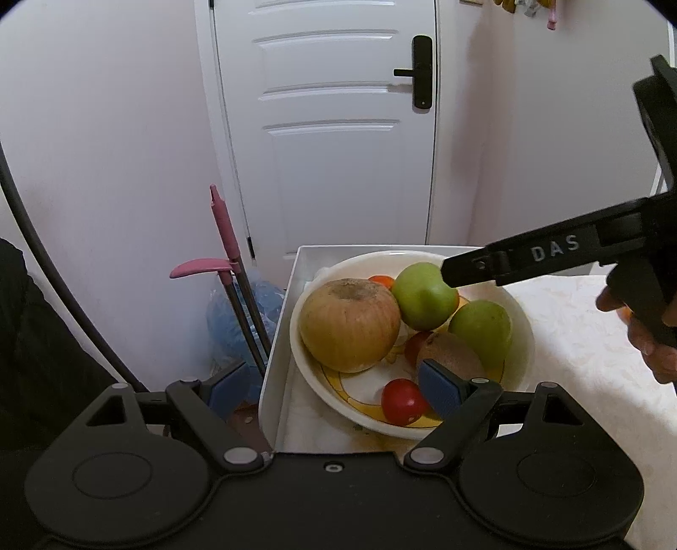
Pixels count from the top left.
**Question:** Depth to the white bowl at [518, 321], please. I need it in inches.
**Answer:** 9.5 in

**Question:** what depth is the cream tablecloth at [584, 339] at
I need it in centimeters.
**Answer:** 25.5 cm

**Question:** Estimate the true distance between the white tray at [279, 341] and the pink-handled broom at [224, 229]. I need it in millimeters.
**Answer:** 253 mm

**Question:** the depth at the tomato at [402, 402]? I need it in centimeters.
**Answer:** 19.3 cm

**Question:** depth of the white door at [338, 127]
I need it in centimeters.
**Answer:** 102.0 cm

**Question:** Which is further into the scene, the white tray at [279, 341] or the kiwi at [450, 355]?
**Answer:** the white tray

